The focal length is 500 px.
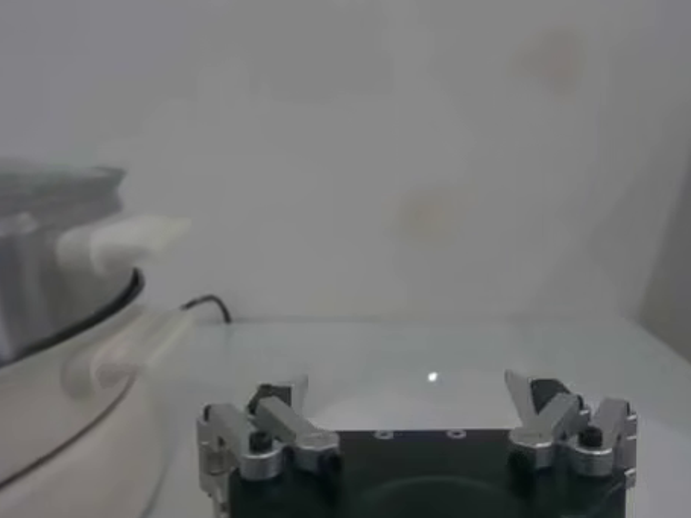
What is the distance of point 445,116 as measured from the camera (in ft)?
1.967

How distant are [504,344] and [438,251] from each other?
147 mm

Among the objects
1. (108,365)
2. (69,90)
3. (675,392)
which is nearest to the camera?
(108,365)

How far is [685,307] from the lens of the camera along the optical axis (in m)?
0.636

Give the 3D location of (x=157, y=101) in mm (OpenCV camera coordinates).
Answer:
(-234, -197, 647)

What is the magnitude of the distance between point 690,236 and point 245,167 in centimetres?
58.1

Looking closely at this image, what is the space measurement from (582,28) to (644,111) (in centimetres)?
12.6

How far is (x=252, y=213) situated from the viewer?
0.650 metres

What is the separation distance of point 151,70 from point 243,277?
279 mm

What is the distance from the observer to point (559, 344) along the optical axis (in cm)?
55.5

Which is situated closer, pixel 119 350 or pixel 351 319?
pixel 119 350

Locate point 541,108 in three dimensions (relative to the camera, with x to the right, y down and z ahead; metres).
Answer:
(0.236, -0.181, 0.588)

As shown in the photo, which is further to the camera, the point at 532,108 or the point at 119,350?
the point at 532,108

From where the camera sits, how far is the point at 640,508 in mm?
309

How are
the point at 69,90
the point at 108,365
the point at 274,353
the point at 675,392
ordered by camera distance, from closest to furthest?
the point at 108,365, the point at 675,392, the point at 274,353, the point at 69,90

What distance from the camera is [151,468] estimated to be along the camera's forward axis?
338 millimetres

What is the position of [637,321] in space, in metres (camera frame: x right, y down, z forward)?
(0.395, 0.084, 0.643)

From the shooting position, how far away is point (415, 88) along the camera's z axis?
0.595m

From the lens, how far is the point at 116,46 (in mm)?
640

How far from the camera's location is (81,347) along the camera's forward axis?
0.258m

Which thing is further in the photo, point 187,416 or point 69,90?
point 69,90

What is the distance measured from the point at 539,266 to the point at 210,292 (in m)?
0.435

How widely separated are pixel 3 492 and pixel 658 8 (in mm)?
721
